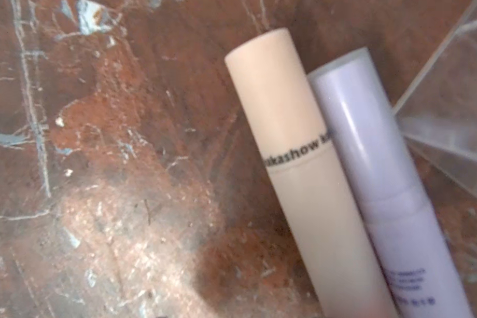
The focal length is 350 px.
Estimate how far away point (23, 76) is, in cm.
11.4
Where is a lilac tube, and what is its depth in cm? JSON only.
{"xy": [395, 207], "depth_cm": 8.7}
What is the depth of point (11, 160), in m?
0.117
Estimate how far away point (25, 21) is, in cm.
11.2
